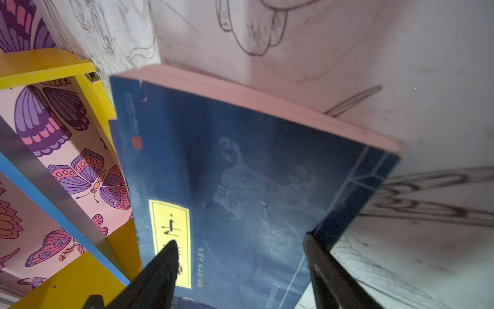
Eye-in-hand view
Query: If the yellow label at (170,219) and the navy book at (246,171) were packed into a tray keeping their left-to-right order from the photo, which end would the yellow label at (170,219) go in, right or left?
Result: Left.
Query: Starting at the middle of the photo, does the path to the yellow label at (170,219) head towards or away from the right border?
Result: Away from.
